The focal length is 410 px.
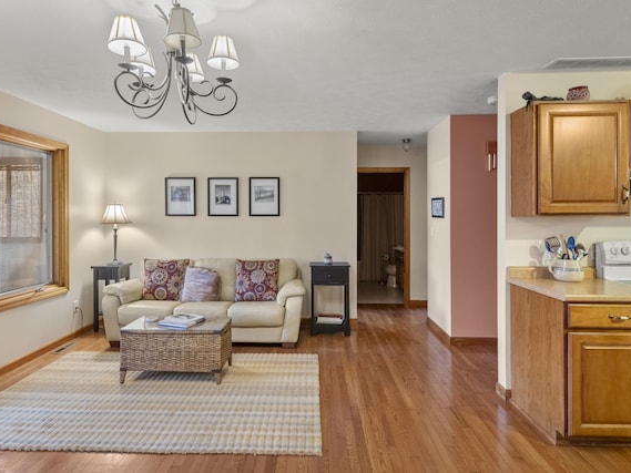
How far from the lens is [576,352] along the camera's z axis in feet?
7.58

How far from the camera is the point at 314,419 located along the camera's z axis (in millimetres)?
2674

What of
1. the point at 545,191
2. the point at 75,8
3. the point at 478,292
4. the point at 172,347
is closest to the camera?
the point at 75,8

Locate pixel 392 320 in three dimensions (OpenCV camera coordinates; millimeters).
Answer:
(1014, 1120, 5436)

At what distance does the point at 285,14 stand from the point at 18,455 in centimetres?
284

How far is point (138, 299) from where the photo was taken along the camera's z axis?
441cm

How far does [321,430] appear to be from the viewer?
254 cm

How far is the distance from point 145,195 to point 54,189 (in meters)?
1.04

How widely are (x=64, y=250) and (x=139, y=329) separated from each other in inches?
71.2

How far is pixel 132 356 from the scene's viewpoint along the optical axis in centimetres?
321

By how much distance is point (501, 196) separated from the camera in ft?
10.0

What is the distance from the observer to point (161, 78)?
317 cm

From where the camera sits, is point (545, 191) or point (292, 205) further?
point (292, 205)

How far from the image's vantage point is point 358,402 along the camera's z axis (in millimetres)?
2946

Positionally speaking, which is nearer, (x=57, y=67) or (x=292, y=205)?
(x=57, y=67)

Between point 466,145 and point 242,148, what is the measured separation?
8.60 ft

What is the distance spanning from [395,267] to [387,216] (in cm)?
143

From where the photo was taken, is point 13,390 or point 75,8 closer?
point 75,8

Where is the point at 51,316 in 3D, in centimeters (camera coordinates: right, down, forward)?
(-272, 82, 412)

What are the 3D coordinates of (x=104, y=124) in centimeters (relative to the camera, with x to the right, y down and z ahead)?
(-244, -129, 465)

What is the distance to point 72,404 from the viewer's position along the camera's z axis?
112 inches

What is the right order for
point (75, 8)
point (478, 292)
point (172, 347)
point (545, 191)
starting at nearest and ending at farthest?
point (75, 8) < point (545, 191) < point (172, 347) < point (478, 292)

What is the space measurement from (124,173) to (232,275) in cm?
195
